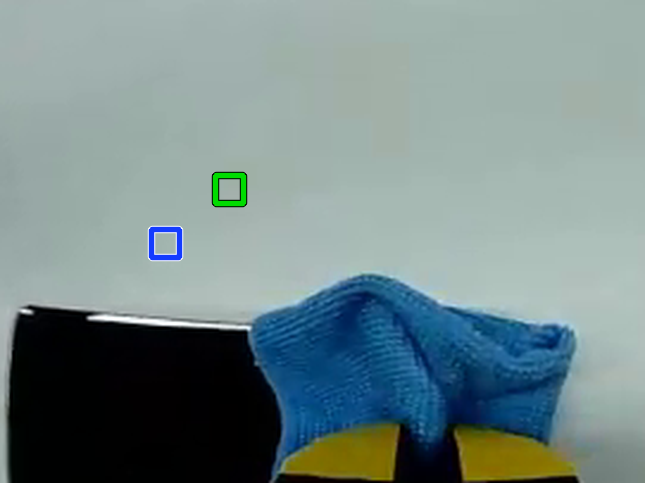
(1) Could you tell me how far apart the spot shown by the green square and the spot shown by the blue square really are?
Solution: Best guess: 3 cm.
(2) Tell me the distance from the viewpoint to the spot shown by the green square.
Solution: Roughly 18 cm from the viewpoint.
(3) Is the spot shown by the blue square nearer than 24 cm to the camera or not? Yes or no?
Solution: Yes
